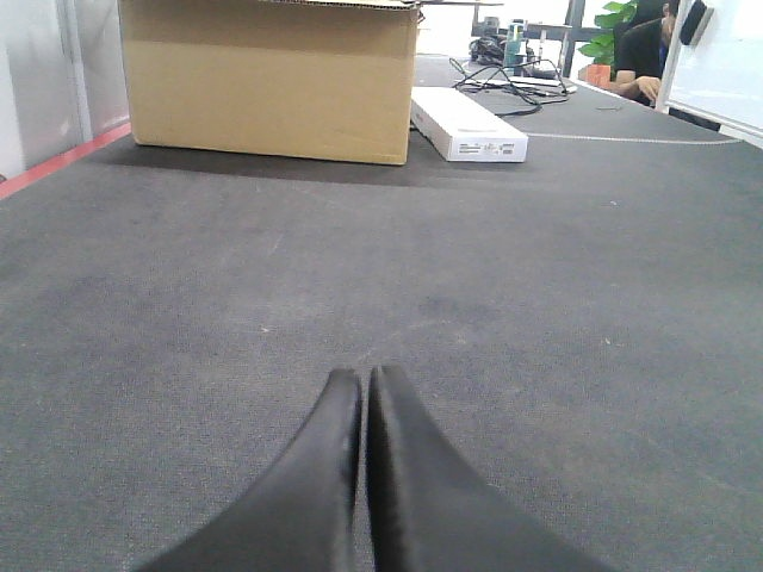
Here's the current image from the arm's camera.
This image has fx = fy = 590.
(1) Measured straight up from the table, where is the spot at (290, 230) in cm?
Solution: Approximately 0.0 centimetres
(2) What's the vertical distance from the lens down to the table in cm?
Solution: Approximately 24.7 centimetres
